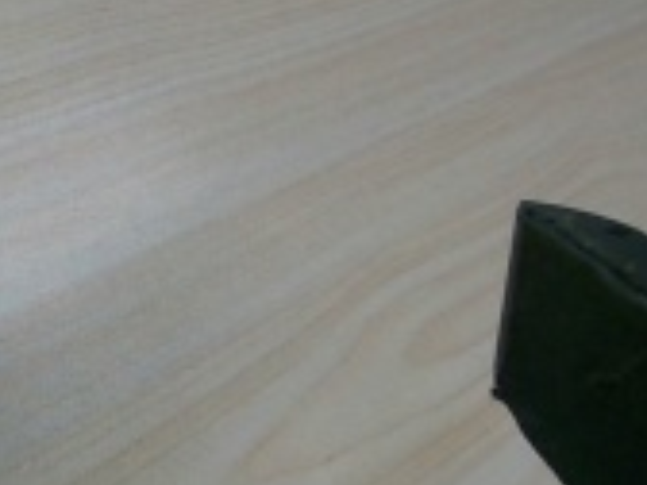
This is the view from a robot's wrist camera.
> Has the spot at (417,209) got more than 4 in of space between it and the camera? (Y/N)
Y.
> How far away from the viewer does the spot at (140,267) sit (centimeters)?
15.1 cm.
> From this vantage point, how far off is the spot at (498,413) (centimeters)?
18.7 cm.
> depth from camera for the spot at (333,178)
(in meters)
0.191 m.
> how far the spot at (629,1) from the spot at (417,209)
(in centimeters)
16.4 cm.
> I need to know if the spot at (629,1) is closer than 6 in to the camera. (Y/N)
N.
